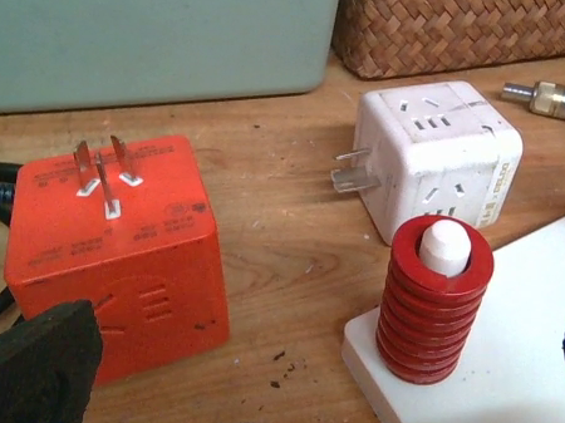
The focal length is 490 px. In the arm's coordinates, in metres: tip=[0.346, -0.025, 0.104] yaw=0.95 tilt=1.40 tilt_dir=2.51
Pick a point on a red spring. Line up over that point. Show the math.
Red spring: at (427, 315)
Spot straight below the gripper: below the picture
Error right in the picture ≈ 0.028 m
Error up in the picture ≈ 0.028 m
Picture right, in the arm's axes = (cos(yaw), sin(yaw)) = (cos(0.95), sin(0.95)) = (0.582, 0.813)
Picture up, in the arm's axes = (-sin(yaw), cos(yaw)) = (-0.813, 0.582)
Move = error right * picture right + error up * picture up = 0.028 * (0.582, 0.813) + 0.028 * (-0.813, 0.582) = (-0.006, 0.039) m
Target = tip + move = (0.346, -0.025) + (-0.006, 0.039) = (0.340, 0.014) m
Distance to move = sqrt((-0.006)^2 + 0.039^2) = 0.039 m
Lined up before moving (within 0.02 m)? 0.039 >= 0.02, so no
